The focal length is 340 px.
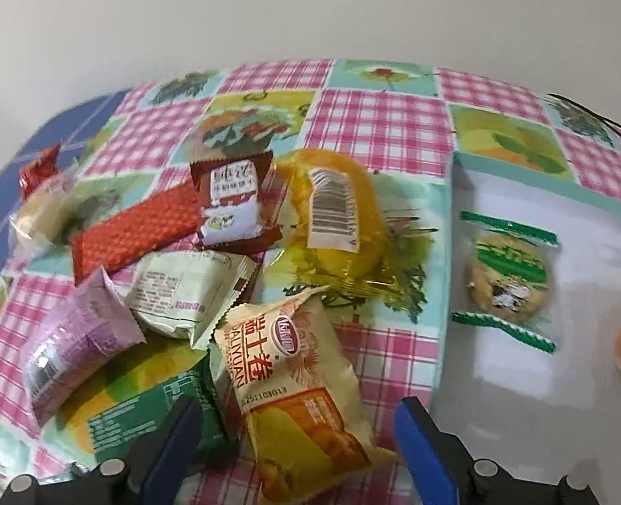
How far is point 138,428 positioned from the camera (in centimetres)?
12.5

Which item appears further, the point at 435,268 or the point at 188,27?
the point at 188,27

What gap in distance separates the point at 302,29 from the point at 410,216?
303 mm

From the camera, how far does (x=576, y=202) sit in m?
0.192

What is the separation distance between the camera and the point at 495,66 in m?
0.327

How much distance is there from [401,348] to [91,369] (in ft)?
0.560

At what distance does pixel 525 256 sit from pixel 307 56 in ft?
1.170

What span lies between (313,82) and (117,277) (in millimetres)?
268

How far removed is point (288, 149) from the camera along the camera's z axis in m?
0.267

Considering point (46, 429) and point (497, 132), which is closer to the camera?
point (46, 429)

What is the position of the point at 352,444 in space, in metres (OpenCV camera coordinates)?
(0.016, 0.070, 0.109)

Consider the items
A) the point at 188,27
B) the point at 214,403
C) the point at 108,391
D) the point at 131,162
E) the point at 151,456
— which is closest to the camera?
the point at 151,456

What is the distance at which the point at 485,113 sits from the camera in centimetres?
28.1

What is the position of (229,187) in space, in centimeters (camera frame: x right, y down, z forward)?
(-5.2, -4.3, 21.5)

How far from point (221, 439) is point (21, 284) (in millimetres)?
256

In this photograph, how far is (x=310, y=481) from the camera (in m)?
0.107

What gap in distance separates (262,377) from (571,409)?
0.163 metres

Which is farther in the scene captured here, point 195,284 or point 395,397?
point 195,284

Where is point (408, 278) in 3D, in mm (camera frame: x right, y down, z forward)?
(56, 14, 188)

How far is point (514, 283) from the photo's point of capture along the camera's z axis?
6.02 inches

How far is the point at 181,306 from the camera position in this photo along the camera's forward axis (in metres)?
0.170

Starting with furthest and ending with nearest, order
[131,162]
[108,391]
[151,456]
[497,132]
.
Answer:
[131,162] → [497,132] → [108,391] → [151,456]

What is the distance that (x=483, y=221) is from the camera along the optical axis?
0.613 ft
